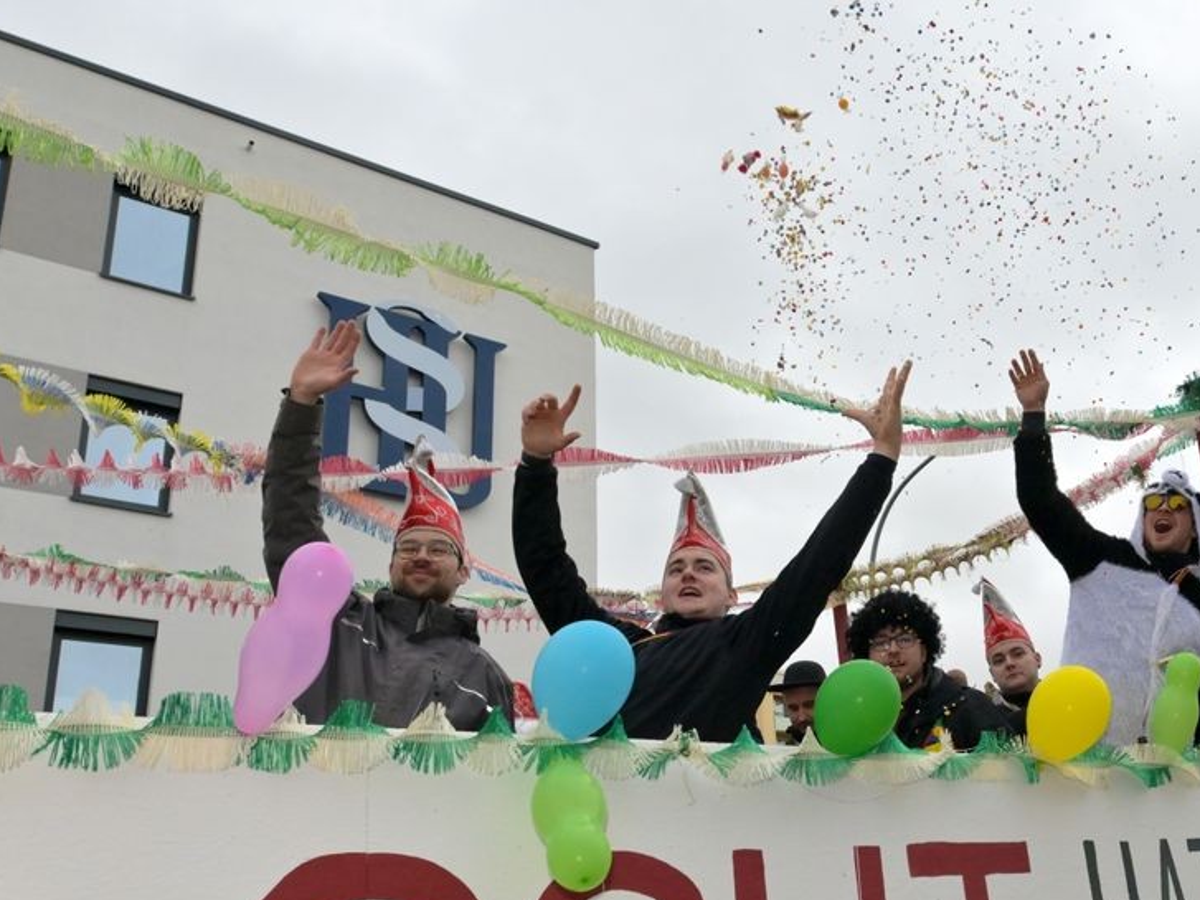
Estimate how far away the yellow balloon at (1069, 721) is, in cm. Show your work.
Edge pixels: (1066, 666), (1066, 764)
Real span ≈ 19.3 cm
Span in pixels = 764 - 666 = 98 px
Focal length ≈ 1110 px
Distance = focal length * real span / span in pixels = 1110 * 19.3 / 98 = 218.6 cm
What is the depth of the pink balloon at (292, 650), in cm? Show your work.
Edge pixels: (338, 548), (241, 733)
Real span ≈ 27.4 cm
Span in pixels = sqrt((338 - 241)^2 + (733 - 548)^2) = 209 px
Distance = focal length * real span / span in pixels = 1110 * 27.4 / 209 = 145.5 cm
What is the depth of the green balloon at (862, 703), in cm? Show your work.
Edge pixels: (857, 660), (857, 758)
Real span ≈ 16.9 cm
Span in pixels = 758 - 660 = 98 px
Distance = focal length * real span / span in pixels = 1110 * 16.9 / 98 = 191.4 cm
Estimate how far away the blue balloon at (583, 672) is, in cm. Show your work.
Edge pixels: (581, 620), (581, 740)
Real span ≈ 17.6 cm
Span in pixels = 740 - 620 = 120 px
Distance = focal length * real span / span in pixels = 1110 * 17.6 / 120 = 162.8 cm
